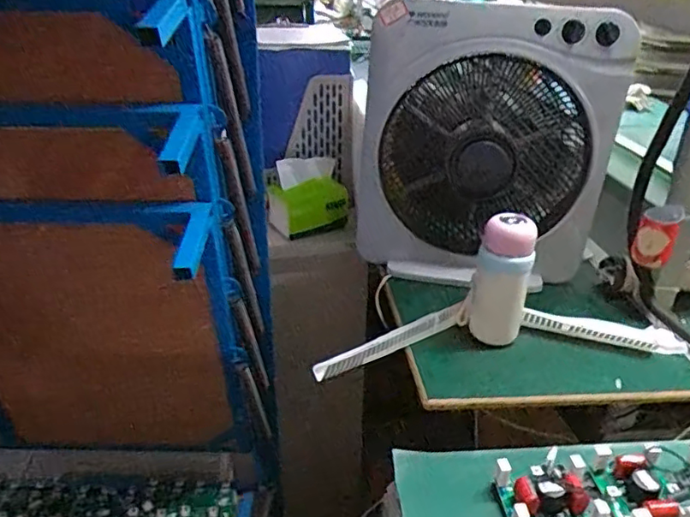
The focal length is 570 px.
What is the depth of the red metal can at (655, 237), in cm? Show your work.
Edge pixels: (670, 204), (643, 267)
True span: about 9.8 cm
Span in the image = sqrt((670 - 643)^2 + (267 - 204)^2) = 69 px
Distance = focal length * true span / span in the image = 570 * 9.8 / 69 = 81.0 cm
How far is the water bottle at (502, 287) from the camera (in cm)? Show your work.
Edge pixels: (515, 212), (487, 345)
True span: about 18.6 cm
Span in the image = sqrt((515 - 487)^2 + (345 - 212)^2) = 136 px
Distance = focal length * true span / span in the image = 570 * 18.6 / 136 = 78.0 cm
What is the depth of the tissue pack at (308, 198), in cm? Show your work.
Edge pixels: (267, 198), (349, 198)
True span: about 16.1 cm
Span in the image = 349 - 267 = 82 px
Distance = focal length * true span / span in the image = 570 * 16.1 / 82 = 111.9 cm
